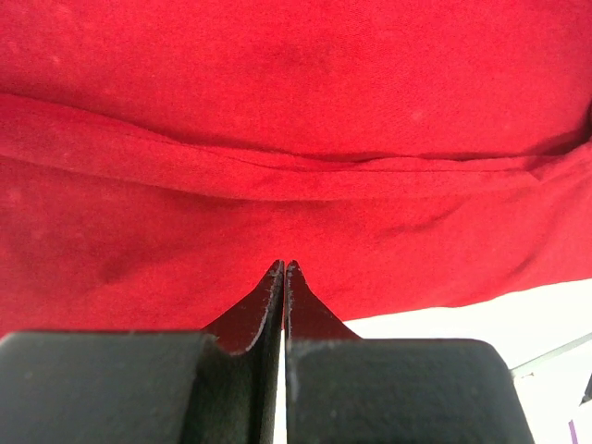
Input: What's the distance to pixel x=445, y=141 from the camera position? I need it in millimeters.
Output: I'd estimate 217 millimeters.
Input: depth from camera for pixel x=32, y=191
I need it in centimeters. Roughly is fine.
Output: It's 15 centimeters away.
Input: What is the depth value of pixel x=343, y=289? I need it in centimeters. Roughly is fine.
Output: 23 centimeters from the camera.
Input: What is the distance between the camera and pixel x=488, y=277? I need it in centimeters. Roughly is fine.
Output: 27 centimeters.
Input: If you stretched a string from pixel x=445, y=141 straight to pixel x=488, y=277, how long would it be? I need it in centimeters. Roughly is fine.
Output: I get 12 centimeters.
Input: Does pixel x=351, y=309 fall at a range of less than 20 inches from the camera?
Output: Yes.
